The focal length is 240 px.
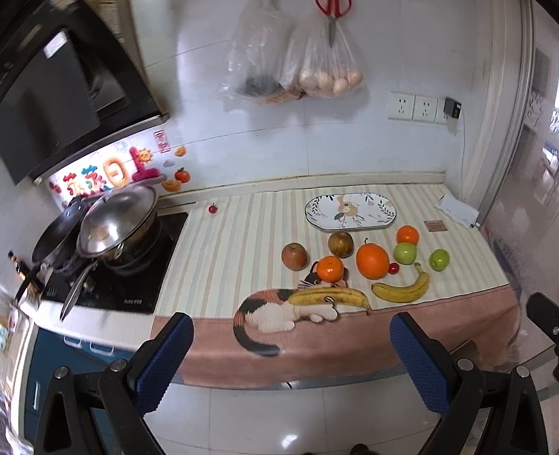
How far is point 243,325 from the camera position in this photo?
501 millimetres

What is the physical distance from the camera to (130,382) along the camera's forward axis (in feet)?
0.193

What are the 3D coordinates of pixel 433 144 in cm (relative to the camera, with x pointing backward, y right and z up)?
(-70.4, 55.6, 31.4)

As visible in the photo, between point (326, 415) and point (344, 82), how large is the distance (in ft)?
4.395

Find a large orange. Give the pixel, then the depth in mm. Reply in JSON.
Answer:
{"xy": [372, 261], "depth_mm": 518}

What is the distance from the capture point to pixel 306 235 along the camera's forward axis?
0.678 metres

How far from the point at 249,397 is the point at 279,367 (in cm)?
78.2

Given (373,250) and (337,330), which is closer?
(337,330)

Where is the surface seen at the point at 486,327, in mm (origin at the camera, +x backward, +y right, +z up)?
(-442, 591, -273)

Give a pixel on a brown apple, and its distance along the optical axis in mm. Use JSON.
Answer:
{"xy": [294, 256], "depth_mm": 569}

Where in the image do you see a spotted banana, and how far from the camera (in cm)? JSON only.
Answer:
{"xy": [329, 297], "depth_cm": 50.2}

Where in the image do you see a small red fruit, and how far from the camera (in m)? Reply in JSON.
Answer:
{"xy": [394, 268], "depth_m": 0.540}

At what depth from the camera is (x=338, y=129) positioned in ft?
2.294

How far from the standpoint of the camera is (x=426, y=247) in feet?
1.925

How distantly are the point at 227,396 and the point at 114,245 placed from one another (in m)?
0.977

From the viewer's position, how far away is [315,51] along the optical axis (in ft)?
1.537

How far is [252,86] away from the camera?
50.1 cm

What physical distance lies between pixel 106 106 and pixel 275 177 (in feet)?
2.071

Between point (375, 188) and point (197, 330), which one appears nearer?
point (197, 330)

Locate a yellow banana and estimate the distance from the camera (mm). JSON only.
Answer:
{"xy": [401, 290], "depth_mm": 480}

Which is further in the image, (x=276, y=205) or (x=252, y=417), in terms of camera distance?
(x=252, y=417)

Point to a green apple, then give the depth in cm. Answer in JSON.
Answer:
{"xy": [405, 253], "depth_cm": 54.4}

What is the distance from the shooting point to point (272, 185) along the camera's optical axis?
2.761 feet
